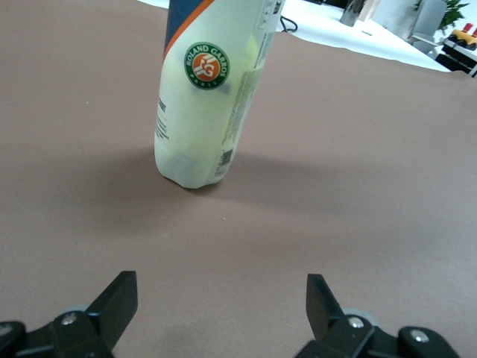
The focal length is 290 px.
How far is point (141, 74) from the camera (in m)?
0.38
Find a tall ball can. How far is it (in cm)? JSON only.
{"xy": [219, 40], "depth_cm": 17.2}
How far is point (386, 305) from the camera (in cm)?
23.1
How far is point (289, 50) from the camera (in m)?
0.65
